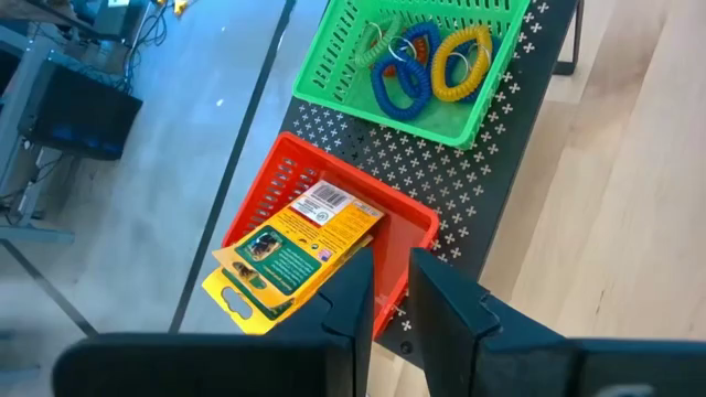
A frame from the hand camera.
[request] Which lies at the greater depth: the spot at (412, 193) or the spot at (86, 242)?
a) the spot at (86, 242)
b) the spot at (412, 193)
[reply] a
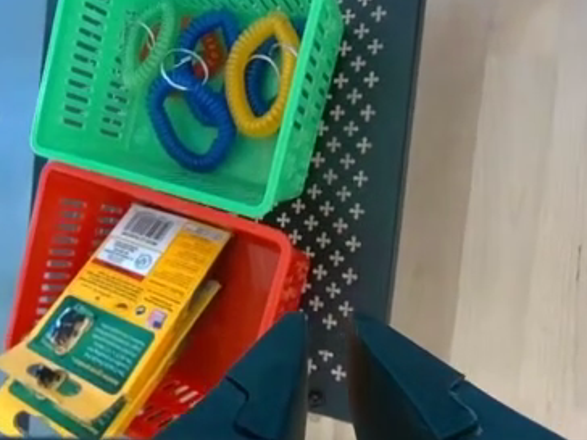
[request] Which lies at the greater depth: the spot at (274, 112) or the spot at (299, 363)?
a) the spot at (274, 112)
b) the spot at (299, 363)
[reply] a
